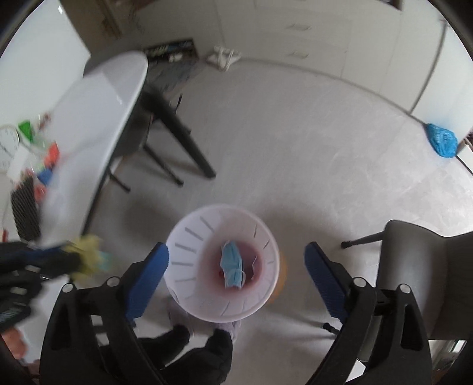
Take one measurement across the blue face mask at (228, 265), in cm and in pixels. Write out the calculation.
Physical size ≈ 6.7 cm
Endpoints: (220, 267), (242, 263)
Apparent size = √((242 - 220)² + (267 - 263)²) = 22 px
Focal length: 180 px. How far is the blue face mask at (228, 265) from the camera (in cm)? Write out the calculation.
Depth = focal length · physical size / apparent size = 180 · 6.7 / 22 = 54.8 cm
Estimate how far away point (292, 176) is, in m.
1.001
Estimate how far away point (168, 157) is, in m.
1.206
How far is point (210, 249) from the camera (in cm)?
52.8
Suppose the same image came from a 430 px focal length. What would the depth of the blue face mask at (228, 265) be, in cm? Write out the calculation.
Depth = focal length · physical size / apparent size = 430 · 6.7 / 22 = 131.0 cm
